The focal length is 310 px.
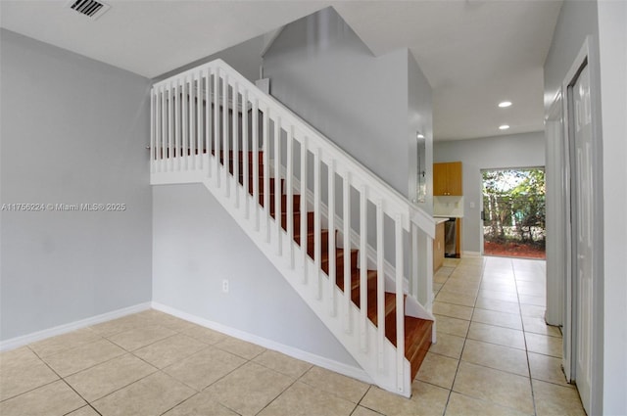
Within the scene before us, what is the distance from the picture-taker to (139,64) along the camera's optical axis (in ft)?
10.4

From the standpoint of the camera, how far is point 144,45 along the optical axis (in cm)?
279

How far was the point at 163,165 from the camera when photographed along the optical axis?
334 centimetres

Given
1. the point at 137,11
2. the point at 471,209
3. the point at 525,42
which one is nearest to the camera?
the point at 137,11

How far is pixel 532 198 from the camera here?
6.66 m

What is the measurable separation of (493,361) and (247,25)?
3.25 meters

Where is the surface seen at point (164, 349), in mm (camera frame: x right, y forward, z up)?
(-1224, 2521, -1164)

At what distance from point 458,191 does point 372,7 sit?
18.7 ft

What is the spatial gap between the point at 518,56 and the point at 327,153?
2.37m

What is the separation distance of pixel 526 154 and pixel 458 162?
129cm

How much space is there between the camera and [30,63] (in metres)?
2.66

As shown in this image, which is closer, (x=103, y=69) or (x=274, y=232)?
(x=274, y=232)

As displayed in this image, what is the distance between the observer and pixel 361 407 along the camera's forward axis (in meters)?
1.79

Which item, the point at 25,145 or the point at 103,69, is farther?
the point at 103,69

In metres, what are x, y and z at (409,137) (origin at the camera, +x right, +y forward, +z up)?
(0.90, 2.86, 0.66)

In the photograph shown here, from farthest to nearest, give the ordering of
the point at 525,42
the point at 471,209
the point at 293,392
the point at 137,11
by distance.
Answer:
the point at 471,209 > the point at 525,42 > the point at 137,11 > the point at 293,392

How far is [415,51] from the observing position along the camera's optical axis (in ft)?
9.46

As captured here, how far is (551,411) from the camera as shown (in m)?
1.76

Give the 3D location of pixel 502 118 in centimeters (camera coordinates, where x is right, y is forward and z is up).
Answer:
(326, 532, 154)

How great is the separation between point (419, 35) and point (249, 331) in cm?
291

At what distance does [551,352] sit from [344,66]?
315 centimetres

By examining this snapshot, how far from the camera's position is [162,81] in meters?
3.39
